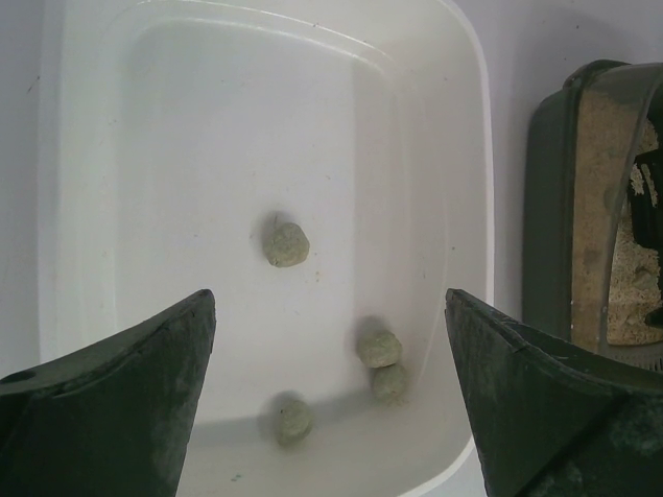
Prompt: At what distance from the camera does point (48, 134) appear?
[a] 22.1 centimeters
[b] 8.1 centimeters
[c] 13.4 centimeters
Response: a

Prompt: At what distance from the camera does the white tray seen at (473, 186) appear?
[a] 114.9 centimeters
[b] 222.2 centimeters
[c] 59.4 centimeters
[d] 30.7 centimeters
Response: d

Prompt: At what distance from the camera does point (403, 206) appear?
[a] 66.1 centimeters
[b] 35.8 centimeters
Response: b

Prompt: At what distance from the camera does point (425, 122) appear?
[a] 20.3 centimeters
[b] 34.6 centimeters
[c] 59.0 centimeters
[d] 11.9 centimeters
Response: b

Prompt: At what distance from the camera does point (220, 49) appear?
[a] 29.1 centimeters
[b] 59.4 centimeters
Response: a

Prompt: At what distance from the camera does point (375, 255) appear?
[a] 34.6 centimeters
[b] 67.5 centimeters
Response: a

